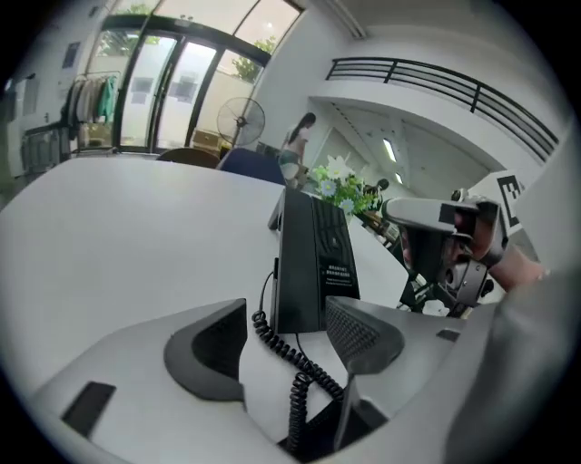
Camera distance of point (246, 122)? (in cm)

187.5 centimeters

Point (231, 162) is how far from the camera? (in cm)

54.4 centimeters

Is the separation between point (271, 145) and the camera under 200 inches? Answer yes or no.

Yes

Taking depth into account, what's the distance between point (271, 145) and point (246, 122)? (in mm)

1177 millimeters

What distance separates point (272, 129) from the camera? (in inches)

107.3 inches

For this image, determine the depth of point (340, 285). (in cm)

15.5 centimeters

